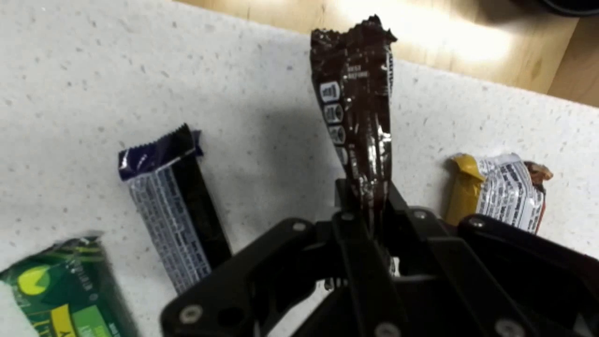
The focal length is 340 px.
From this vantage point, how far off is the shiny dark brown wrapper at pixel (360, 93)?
0.125 meters
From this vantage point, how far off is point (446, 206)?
0.203 meters
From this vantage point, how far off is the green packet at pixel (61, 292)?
0.177 meters
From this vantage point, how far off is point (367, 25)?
0.125 meters
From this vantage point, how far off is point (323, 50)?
0.128 meters
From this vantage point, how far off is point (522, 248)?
0.105 meters
